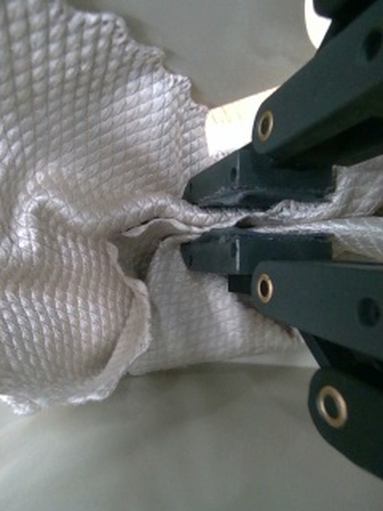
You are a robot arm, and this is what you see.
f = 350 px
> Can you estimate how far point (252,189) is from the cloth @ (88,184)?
5.1 cm
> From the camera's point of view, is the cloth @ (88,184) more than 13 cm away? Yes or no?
No
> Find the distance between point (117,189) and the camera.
10.6 cm
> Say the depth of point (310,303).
5.9 cm
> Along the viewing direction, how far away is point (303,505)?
11.2 cm
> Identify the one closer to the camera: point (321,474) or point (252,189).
Point (252,189)
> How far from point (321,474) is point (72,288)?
9.9 cm
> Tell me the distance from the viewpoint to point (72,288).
9.6 cm
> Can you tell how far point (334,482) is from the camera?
11.0 cm
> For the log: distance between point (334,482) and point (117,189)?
11.6 cm
